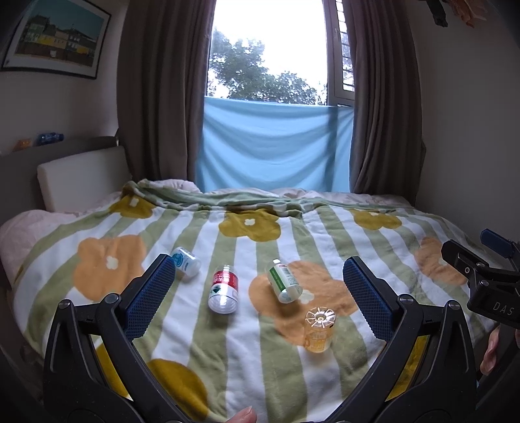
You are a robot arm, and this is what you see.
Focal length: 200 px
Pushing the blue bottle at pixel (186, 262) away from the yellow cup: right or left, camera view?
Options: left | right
left
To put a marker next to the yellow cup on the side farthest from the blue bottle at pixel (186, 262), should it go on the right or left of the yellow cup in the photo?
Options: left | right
right
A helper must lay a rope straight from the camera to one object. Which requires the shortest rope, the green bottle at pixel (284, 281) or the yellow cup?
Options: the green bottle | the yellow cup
the yellow cup
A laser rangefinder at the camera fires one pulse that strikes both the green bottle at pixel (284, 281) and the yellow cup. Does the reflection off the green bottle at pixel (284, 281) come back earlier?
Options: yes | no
no
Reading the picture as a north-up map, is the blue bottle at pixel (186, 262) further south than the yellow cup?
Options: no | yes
no
